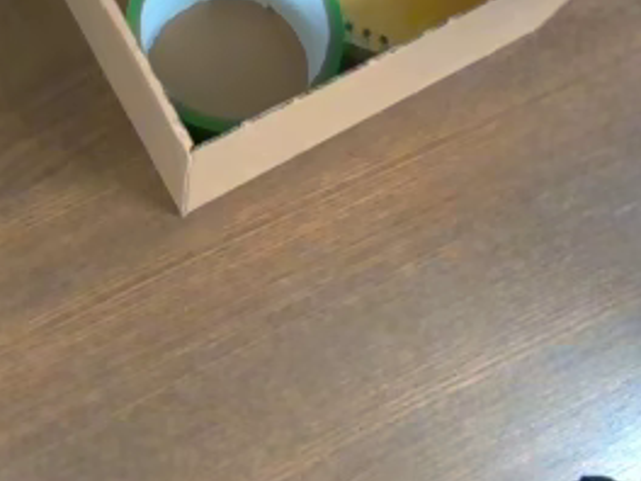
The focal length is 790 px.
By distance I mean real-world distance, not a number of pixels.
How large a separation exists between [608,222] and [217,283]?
0.602 ft

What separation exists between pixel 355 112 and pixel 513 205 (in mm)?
90

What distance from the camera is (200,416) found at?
34.3 cm

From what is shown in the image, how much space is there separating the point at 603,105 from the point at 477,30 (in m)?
0.107

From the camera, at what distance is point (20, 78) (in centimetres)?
35.1

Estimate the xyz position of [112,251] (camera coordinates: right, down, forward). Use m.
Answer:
(-0.094, 0.005, 0.347)

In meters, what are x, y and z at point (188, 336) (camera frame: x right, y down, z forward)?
(-0.060, 0.043, 0.347)

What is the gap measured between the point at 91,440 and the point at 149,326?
0.183 ft

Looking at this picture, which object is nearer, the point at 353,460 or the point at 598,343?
the point at 353,460

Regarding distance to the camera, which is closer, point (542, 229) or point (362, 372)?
point (362, 372)

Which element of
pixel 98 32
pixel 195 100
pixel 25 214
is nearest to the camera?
pixel 98 32

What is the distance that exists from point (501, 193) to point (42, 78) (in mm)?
220

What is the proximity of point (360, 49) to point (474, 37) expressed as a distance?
0.057 metres

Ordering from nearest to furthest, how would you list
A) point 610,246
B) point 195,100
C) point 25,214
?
point 25,214 < point 195,100 < point 610,246

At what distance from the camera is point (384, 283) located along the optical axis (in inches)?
14.46

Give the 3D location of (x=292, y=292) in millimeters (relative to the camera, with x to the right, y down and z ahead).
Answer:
(-14, 23, 359)

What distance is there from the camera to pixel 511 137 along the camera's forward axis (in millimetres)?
389

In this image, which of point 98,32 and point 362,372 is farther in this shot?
point 362,372

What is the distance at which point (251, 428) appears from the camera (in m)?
0.346

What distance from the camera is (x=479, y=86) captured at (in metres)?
0.391

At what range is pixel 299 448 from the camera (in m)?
0.349

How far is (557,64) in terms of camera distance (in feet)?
1.310

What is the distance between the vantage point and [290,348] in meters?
0.355
